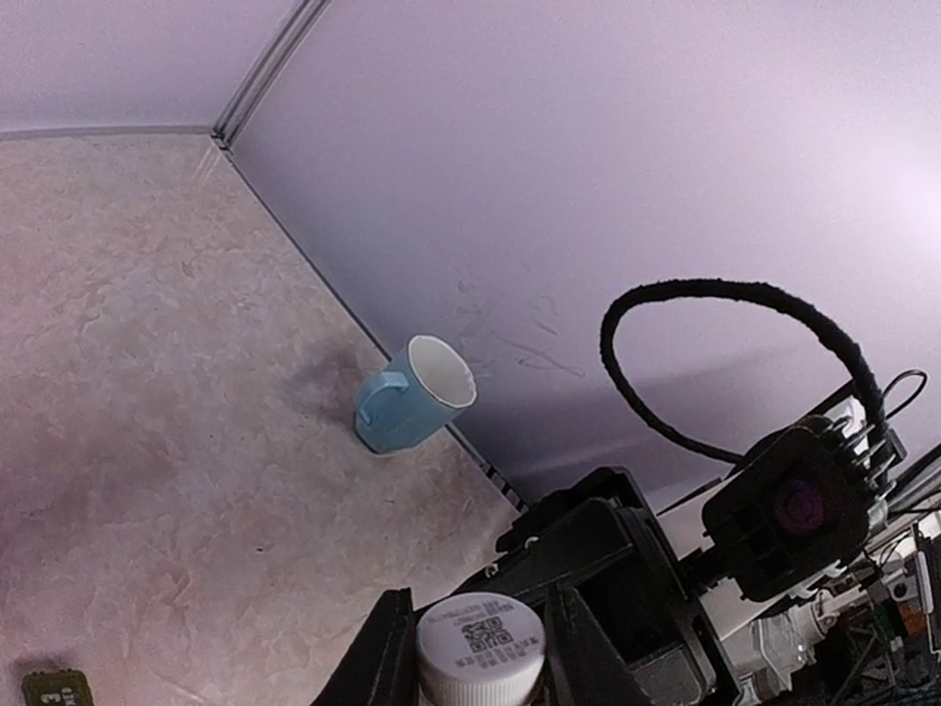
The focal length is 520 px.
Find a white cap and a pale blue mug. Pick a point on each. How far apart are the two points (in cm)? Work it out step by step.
White cap: pixel (481, 640), depth ~ 8.1 cm
Pale blue mug: pixel (427, 397), depth ~ 45.1 cm
Difference in the image plane ~ 4.2 cm
Depth difference = 45.1 - 8.1 = 37.0 cm
Total distance = sqrt(difference in the image plane**2 + depth difference**2) = sqrt(4.2**2 + 37.0**2) = 37.2 cm
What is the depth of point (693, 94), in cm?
48.9
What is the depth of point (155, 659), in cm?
24.8
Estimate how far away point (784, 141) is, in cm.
46.7
